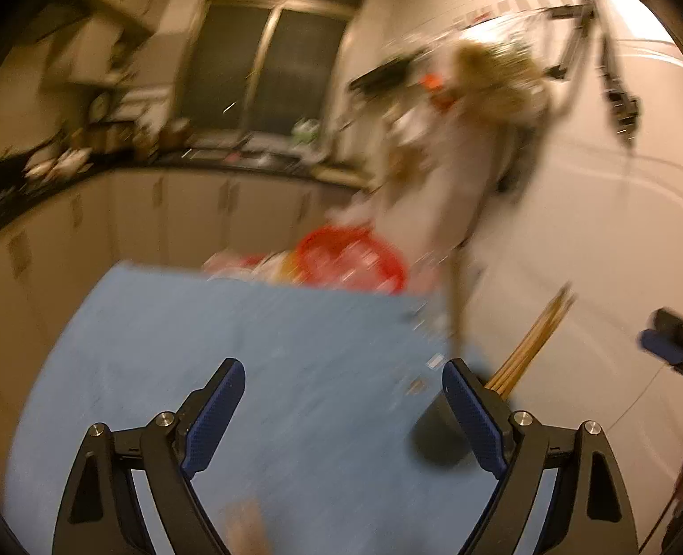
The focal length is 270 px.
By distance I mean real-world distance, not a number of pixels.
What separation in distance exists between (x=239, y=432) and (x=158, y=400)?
0.319 ft

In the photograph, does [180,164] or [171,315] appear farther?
[180,164]

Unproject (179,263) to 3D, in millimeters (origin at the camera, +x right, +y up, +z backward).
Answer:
(-901, 87, -1335)

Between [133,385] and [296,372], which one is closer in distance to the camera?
[133,385]

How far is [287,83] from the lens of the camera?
1.506m

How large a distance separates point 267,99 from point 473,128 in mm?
1547

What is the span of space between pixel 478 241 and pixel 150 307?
710mm

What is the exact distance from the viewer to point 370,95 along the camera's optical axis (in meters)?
1.391

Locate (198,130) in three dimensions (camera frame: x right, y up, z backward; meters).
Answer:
(-0.992, 1.027, -1.503)

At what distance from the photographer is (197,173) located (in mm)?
1128

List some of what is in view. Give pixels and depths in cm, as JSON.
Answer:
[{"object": "cup", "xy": [435, 430], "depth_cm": 23.0}, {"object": "basin", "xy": [353, 261], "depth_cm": 74.6}]

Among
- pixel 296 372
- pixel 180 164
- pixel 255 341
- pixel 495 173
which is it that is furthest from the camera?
pixel 180 164

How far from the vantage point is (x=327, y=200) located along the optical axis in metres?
1.351

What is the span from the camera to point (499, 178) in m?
0.541

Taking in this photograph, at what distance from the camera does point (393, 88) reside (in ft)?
3.658

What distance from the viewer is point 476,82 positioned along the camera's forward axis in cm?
40.3

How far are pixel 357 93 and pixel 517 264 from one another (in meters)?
1.581

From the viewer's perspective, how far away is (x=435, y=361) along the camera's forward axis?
1.327ft
